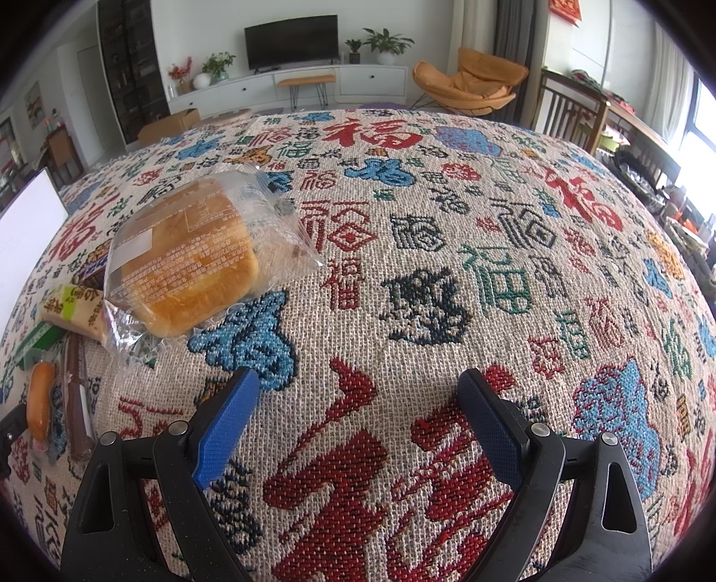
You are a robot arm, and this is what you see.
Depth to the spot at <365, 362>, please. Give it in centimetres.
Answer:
About 12.1 centimetres.
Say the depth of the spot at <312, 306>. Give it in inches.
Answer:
I'd estimate 5.5 inches.
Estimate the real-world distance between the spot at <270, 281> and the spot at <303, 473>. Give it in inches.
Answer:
I'd say 3.8 inches.
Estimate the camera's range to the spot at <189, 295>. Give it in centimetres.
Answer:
Somewhere near 11.0 centimetres.
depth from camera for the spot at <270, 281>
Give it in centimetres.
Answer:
Maybe 14.4 centimetres.
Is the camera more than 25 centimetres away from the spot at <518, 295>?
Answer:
nope
